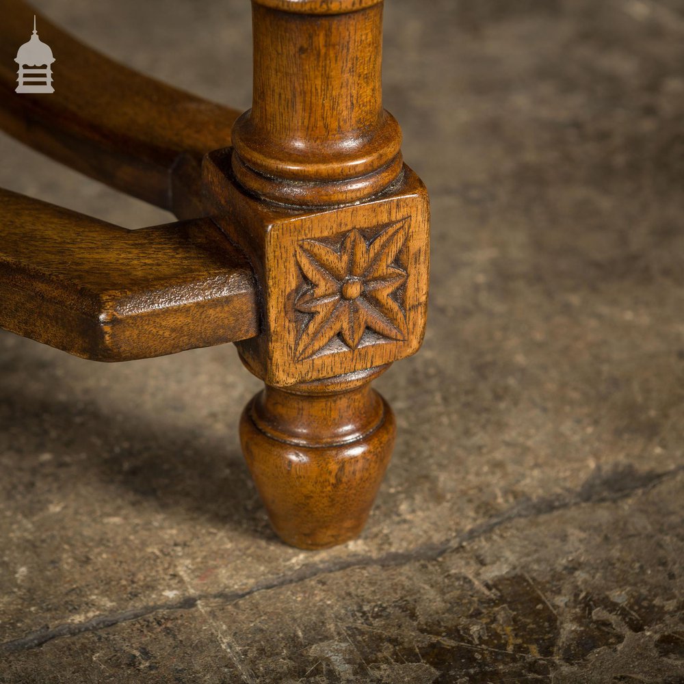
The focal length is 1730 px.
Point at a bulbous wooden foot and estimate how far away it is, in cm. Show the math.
Pixel: (318, 457)
Edge pixels: (312, 548), (322, 382)
Size in the image = √((322 - 312)² + (548 - 382)²) = 166 px
Real size ≈ 5.7 cm
Distance = focal length · real size / size in the image = 1730 · 5.7 / 166 = 59.4 cm
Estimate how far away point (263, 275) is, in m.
0.55
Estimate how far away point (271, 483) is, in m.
0.60
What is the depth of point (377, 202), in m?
0.55
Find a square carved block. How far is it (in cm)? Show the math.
Pixel: (331, 277)
Edge pixels: (210, 203), (421, 334)
Size in the image = √((421 - 210)² + (334 - 203)²) = 248 px
Real size ≈ 8.0 cm
Distance = focal length · real size / size in the image = 1730 · 8.0 / 248 = 55.8 cm
